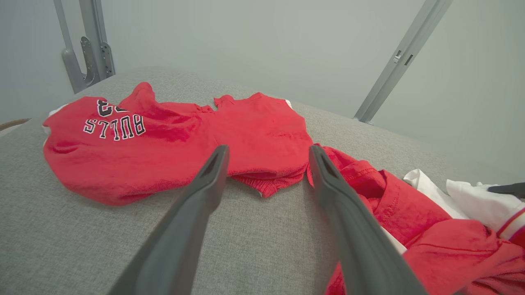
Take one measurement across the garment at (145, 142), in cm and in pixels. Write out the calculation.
True span ≈ 28.0 cm
Opposite edges: (43, 148), (307, 134)
Apparent span = √((307 - 43)² + (148 - 134)²) = 264 px
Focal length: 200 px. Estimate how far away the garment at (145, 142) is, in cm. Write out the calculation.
Distance from the camera = focal length × true span / apparent span = 200 × 28.0 / 264 = 21.2 cm
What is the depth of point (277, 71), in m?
0.706
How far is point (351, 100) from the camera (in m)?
0.734
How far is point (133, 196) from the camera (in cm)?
17.2
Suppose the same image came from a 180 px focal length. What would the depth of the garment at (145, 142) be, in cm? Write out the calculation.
Distance from the camera = focal length × true span / apparent span = 180 × 28.0 / 264 = 19.1 cm
